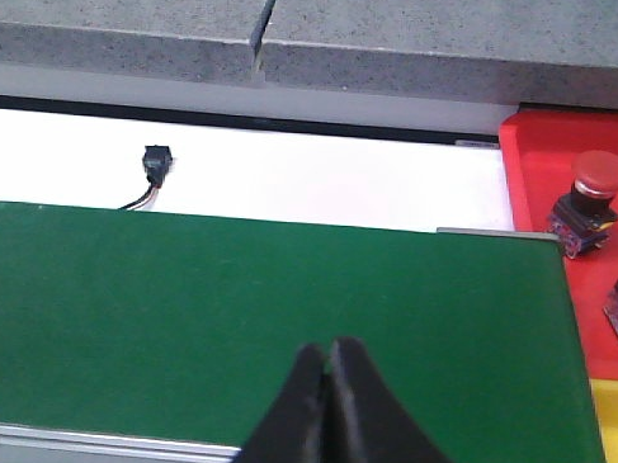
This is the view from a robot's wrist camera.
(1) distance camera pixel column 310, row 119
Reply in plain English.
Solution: The distance from the camera to pixel column 310, row 119 is 0.571 m.
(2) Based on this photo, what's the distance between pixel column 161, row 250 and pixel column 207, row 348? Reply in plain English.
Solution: The actual distance between pixel column 161, row 250 and pixel column 207, row 348 is close to 0.077 m.
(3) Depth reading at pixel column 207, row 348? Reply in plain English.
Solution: Along the camera's viewing axis, pixel column 207, row 348 is 0.337 m out.
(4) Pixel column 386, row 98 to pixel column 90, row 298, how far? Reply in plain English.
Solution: The direct distance between pixel column 386, row 98 and pixel column 90, row 298 works out to 0.301 m.
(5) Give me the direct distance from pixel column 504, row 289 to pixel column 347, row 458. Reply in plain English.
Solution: distance from pixel column 504, row 289 to pixel column 347, row 458 is roughly 0.300 m
